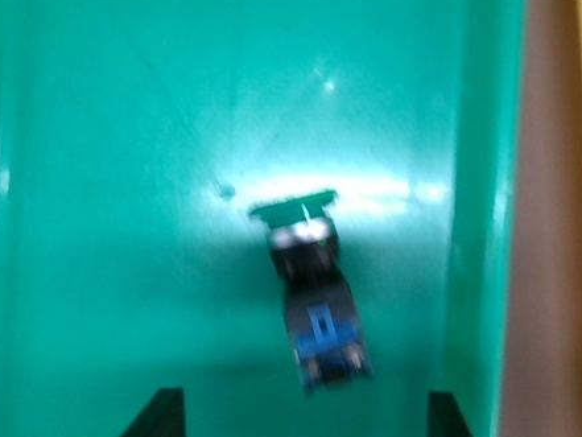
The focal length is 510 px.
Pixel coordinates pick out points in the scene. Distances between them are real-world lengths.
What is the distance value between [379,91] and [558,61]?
0.088m

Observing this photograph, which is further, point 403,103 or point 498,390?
point 403,103

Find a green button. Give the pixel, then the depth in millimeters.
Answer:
[316,291], 207 millimeters

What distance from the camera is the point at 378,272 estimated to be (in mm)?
238

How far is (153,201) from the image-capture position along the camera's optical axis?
244 millimetres

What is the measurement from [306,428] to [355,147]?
134 mm

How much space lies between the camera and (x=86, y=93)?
0.810 ft

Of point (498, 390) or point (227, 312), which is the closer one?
point (498, 390)

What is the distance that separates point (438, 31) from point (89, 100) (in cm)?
16.7

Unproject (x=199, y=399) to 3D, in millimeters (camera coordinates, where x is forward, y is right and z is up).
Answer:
(242, -42, -84)

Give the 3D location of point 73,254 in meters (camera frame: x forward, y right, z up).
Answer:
(0.247, -0.100, -0.017)

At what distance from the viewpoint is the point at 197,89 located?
24.4cm

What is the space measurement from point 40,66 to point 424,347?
0.222 meters

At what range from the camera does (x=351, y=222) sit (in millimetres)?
239

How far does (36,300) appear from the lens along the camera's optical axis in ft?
0.813

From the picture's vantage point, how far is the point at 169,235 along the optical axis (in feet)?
0.800

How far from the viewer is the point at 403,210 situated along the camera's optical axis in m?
0.237

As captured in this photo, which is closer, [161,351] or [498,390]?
[498,390]
